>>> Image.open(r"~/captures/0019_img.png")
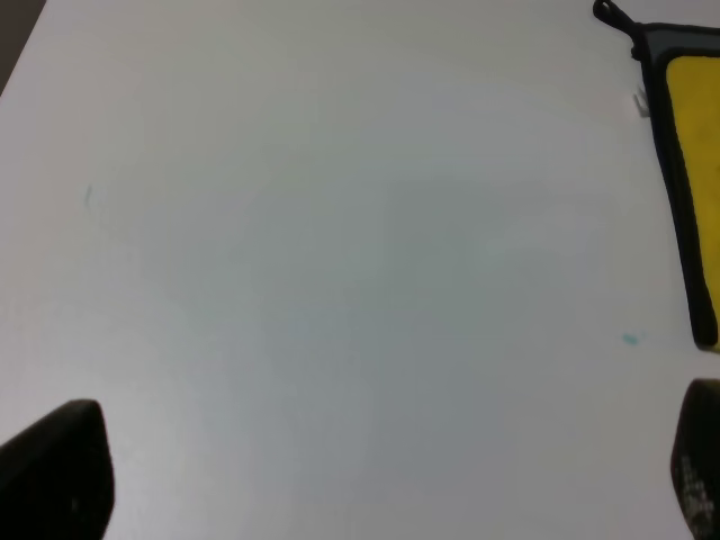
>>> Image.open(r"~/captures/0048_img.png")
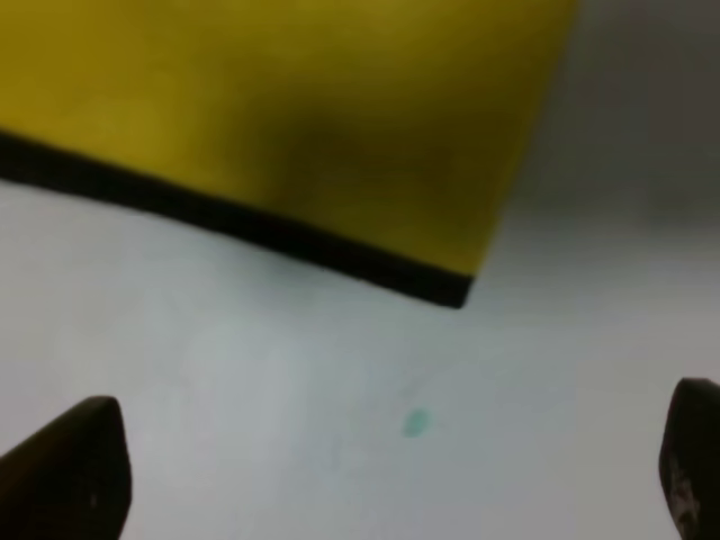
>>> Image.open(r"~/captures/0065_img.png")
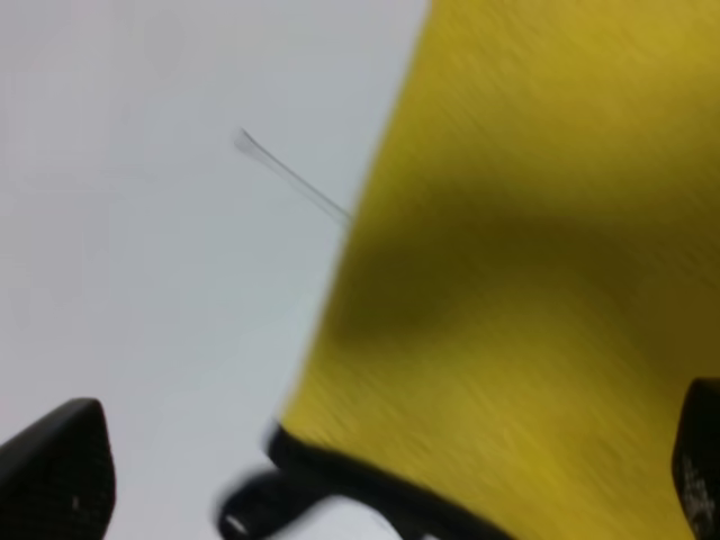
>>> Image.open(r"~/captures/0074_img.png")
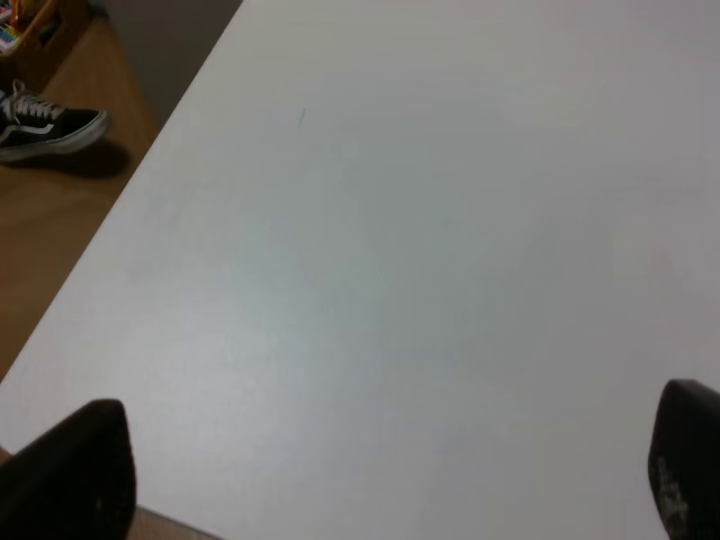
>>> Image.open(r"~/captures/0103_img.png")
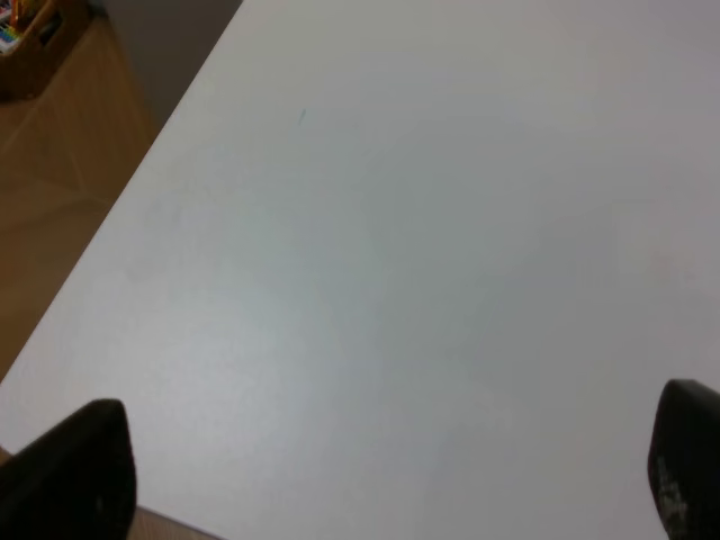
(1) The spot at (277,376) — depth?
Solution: 36.2 centimeters.
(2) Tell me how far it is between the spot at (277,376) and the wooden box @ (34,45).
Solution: 140.9 centimeters.
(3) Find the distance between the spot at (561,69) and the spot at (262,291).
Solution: 25.9 centimeters.
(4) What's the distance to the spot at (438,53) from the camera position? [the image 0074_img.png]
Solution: 47.7 centimeters.
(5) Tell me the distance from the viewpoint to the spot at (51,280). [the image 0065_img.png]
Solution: 24.4 centimeters.
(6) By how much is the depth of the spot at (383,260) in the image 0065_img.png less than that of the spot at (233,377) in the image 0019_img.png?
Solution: 18.2 centimeters.
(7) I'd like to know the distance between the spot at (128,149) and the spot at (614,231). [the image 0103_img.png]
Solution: 122.2 centimeters.
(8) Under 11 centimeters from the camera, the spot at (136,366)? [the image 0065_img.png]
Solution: No.
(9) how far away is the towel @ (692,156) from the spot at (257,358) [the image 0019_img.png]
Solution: 32.8 centimeters.
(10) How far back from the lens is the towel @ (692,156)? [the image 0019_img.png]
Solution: 47.6 centimeters.
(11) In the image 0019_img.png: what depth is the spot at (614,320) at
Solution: 40.6 centimeters.
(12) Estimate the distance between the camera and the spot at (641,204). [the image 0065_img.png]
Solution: 15.8 centimeters.
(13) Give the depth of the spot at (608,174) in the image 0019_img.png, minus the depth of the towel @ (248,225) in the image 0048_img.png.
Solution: 28.5 centimeters.
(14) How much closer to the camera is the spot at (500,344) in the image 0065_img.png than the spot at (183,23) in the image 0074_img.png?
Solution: 86.6 centimeters.
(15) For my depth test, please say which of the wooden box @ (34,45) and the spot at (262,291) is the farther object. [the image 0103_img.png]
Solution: The wooden box @ (34,45).
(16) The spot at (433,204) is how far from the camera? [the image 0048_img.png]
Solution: 18.0 centimeters.
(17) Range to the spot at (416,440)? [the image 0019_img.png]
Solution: 35.7 centimeters.
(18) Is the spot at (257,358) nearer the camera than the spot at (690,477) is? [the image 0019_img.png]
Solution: No.
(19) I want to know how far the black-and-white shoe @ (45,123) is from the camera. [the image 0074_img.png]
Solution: 136.7 centimeters.
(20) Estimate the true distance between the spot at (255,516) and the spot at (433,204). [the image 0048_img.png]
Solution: 10.3 centimeters.
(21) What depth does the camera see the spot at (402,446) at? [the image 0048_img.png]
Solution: 19.4 centimeters.
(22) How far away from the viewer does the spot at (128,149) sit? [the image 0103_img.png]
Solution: 143.3 centimeters.
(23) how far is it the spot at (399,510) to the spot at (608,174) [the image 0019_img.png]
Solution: 26.9 centimeters.
